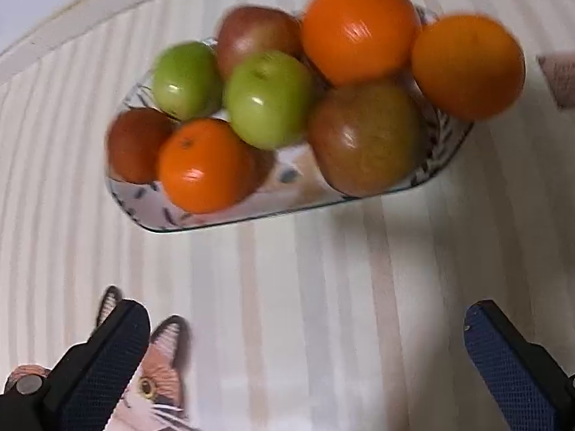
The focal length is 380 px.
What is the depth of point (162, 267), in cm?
26.0
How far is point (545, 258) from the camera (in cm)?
19.4
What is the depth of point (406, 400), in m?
0.191
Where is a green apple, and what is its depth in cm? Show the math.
Location: (269, 91)
Opposite edges: (254, 146), (281, 51)
Size in the image = sqrt((281 - 254)**2 + (146 - 51)**2) = 99 px
Physical size ~ 5.4 cm
Distance = focal length * physical size / size in the image = 380 * 5.4 / 99 = 20.7 cm
